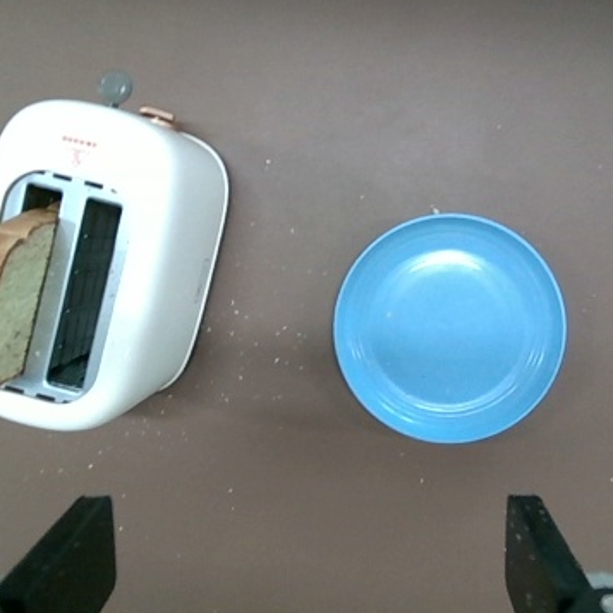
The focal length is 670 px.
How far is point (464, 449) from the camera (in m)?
0.598
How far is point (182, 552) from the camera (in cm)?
60.8
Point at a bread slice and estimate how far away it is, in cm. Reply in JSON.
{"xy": [11, 254], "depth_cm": 38.4}
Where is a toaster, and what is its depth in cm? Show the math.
Location: (136, 189)
Endpoints: (50, 428), (125, 110)
Apparent size = sqrt((125 - 50)^2 + (428 - 110)^2) = 327 px
True size: about 21.6 cm
Distance = focal length * true size / apparent size = 670 * 21.6 / 327 = 44.3 cm
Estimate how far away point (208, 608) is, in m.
0.610
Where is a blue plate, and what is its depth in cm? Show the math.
Location: (449, 315)
Endpoints: (333, 328), (565, 328)
Apparent size = 565 - 333 = 232 px
True size: about 19.9 cm
Distance = focal length * true size / apparent size = 670 * 19.9 / 232 = 57.5 cm
